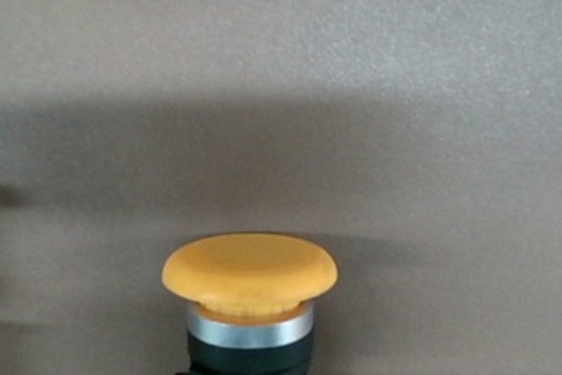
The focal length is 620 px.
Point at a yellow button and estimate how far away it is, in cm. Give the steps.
Location: (257, 276)
Edge pixels: (163, 276), (336, 276)
Apparent span = 336 − 163 = 173 px
Real span ≈ 3.8 cm
Depth = focal length × real span ÷ apparent span = 620 × 3.8 ÷ 173 = 13.6 cm
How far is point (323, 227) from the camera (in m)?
0.16
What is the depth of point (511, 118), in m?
0.15
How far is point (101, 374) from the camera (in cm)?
16.8
